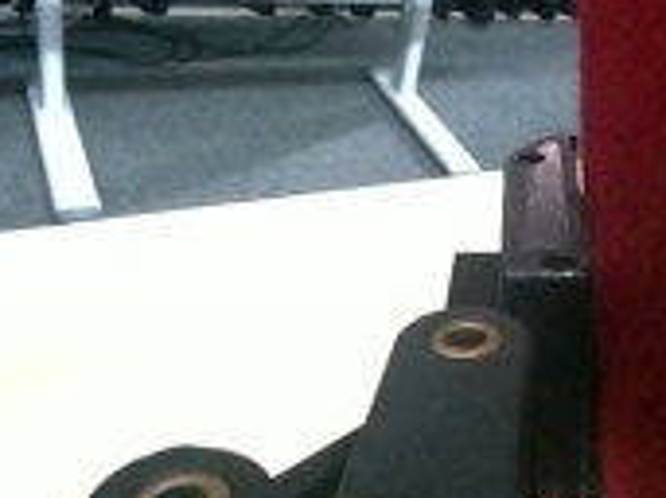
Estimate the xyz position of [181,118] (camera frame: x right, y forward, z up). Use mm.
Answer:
(-278, 1694, 252)

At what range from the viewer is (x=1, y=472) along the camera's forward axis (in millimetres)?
369

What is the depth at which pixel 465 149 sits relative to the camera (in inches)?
68.19

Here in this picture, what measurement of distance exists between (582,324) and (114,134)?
1597 millimetres

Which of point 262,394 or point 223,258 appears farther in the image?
point 223,258

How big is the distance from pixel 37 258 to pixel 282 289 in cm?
12.2

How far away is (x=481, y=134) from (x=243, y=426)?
4.879 feet

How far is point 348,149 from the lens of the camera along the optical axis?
5.540ft

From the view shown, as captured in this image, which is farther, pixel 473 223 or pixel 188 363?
pixel 473 223

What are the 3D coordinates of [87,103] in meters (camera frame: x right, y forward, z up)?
(-0.445, 1.699, 0.278)

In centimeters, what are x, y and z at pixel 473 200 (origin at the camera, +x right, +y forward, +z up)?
(9.7, 57.6, 3.3)

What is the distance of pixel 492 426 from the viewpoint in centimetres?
6.6

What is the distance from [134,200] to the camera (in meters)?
1.47

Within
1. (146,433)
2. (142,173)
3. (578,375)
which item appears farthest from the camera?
(142,173)

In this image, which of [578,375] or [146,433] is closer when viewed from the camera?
[578,375]

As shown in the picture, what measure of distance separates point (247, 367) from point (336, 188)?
115.5 cm

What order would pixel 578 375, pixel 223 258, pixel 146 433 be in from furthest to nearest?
pixel 223 258 → pixel 146 433 → pixel 578 375

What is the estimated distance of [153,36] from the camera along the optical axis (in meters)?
1.97

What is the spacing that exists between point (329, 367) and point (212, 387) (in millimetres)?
55

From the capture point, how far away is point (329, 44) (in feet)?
6.84

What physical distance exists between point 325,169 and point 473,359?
1548mm

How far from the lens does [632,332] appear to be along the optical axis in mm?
77

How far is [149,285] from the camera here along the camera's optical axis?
0.47m
